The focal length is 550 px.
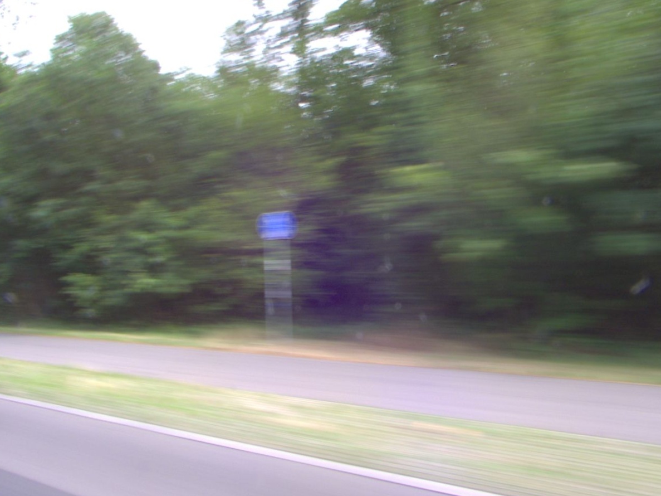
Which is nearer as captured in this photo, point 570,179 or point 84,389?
point 84,389

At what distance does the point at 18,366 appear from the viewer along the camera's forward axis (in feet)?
34.6

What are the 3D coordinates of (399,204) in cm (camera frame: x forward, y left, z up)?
(1152, -146, 86)

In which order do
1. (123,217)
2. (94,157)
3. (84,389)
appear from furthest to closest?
(94,157) → (123,217) → (84,389)

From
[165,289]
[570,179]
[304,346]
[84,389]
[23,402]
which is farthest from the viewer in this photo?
[165,289]

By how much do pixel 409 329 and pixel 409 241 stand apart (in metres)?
2.01

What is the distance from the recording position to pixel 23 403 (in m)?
7.51

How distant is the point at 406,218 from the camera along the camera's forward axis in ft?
41.7

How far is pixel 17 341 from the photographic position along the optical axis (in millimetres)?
15171

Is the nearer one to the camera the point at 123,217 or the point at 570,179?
the point at 570,179

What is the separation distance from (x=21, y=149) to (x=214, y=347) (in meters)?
9.68

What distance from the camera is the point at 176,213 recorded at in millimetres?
16642

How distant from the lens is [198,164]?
19.1 m

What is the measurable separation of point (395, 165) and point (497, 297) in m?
3.75

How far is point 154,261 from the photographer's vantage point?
16.3 metres

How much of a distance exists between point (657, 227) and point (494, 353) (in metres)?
3.73

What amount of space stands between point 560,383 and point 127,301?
13.2m

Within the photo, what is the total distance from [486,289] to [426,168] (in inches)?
119

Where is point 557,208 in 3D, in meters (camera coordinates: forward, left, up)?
(10.69, -4.46, 0.73)

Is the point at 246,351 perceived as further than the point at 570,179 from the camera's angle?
Yes

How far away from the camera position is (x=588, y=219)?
11078 millimetres

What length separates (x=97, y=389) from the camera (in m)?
8.15

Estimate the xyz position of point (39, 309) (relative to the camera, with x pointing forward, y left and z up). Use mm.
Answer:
(21108, 11150, -2261)
